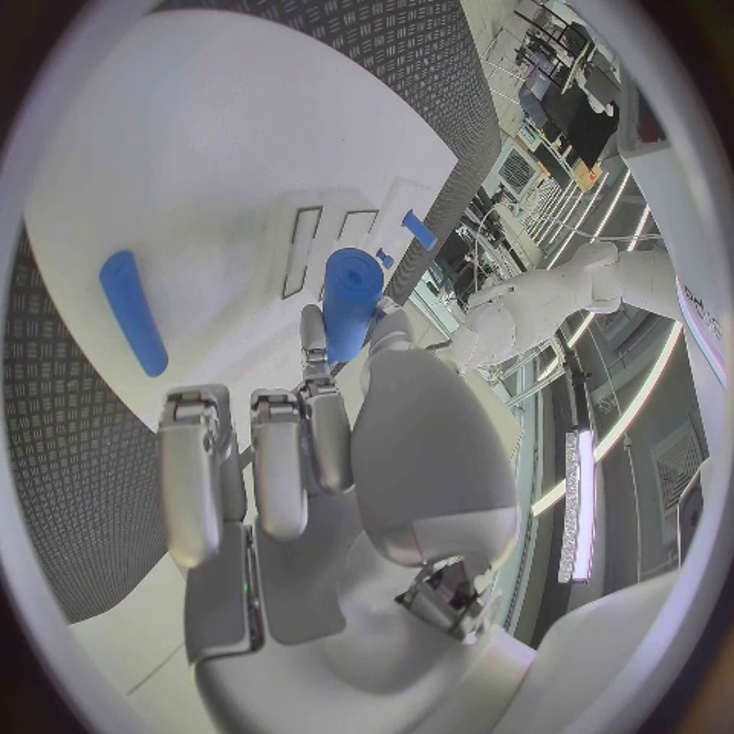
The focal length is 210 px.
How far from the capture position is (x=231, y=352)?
0.136 metres

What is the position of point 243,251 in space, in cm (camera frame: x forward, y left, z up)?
(9.3, 6.1, 4.9)

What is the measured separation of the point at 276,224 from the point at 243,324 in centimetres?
6.1

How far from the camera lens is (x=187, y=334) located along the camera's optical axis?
9.1 centimetres

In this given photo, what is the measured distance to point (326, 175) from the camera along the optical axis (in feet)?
0.328

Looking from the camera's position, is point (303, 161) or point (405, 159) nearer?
point (303, 161)

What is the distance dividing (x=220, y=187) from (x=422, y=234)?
0.682ft

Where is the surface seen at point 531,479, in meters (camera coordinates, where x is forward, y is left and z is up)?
(1.526, -1.712, -0.905)

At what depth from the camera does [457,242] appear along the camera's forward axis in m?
1.422

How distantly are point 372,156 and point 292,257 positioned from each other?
0.264ft

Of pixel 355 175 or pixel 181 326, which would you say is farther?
pixel 355 175

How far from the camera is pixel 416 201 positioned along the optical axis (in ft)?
0.704

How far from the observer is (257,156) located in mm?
64

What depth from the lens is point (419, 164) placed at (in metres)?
0.163

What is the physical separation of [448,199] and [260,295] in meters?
0.360

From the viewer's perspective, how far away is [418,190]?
198 millimetres

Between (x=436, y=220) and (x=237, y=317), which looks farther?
(x=436, y=220)
